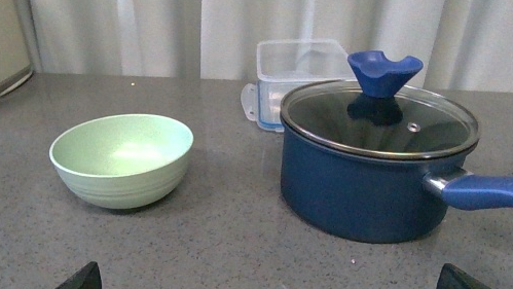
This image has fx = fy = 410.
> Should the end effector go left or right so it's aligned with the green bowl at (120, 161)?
left
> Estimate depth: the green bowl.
0.44m
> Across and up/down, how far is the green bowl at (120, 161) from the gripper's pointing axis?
0.12m to the left, 0.13m down
